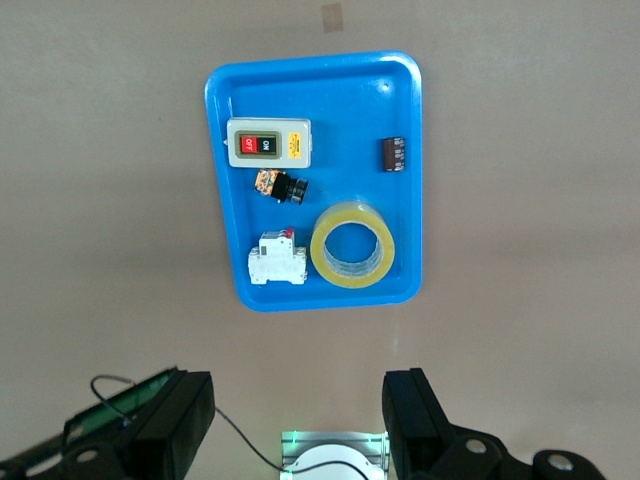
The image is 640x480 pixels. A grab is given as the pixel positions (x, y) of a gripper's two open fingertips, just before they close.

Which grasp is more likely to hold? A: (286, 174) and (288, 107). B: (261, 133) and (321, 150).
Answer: A

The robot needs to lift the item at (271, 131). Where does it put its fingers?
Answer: [[271, 108], [272, 172]]

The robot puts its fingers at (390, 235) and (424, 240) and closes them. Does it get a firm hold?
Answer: No

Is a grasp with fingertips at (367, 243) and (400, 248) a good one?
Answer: Yes

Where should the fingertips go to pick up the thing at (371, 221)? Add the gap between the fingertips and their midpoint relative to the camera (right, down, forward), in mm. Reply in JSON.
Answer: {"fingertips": [[368, 239], [397, 233]], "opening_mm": 40, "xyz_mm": [83, -11, 537]}

